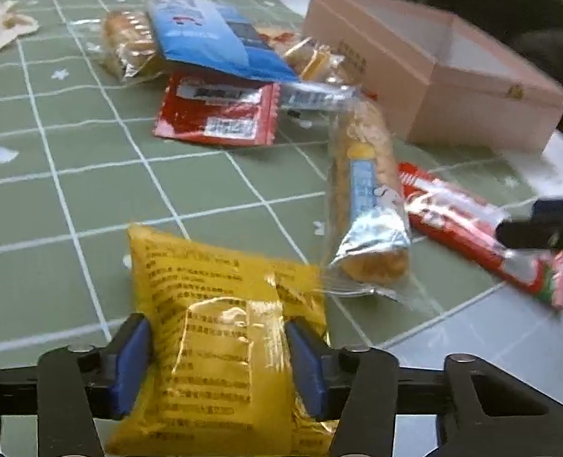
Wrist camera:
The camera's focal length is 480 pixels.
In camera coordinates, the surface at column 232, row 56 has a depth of 291mm.
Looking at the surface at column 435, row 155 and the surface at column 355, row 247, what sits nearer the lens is the surface at column 355, row 247.
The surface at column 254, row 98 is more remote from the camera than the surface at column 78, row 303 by 117mm.
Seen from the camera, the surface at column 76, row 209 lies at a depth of 209mm.
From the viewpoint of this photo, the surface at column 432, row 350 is 205mm away.
